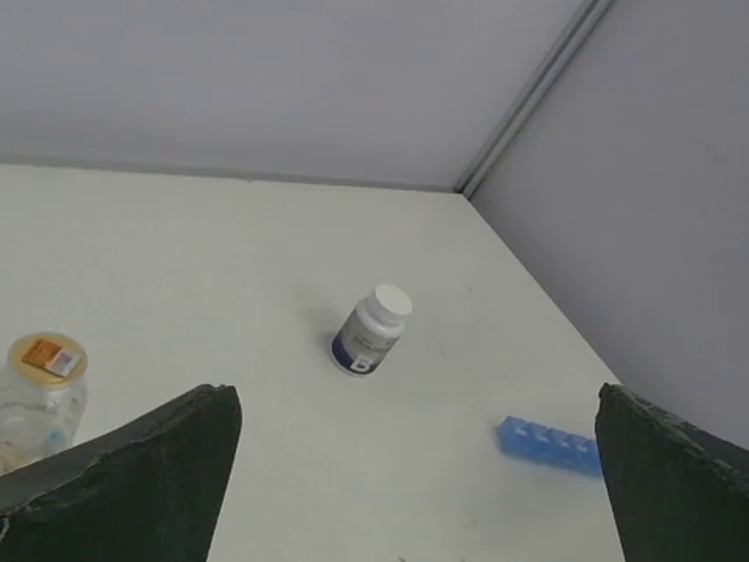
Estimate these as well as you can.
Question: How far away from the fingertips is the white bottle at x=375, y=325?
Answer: 40.8 centimetres

